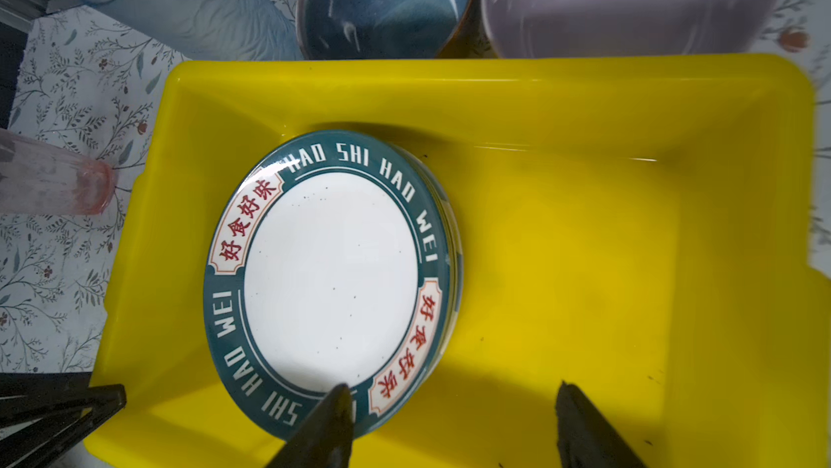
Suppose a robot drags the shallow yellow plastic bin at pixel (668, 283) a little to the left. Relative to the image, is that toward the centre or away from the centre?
toward the centre
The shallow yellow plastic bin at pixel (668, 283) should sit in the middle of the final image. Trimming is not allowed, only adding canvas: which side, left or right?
right
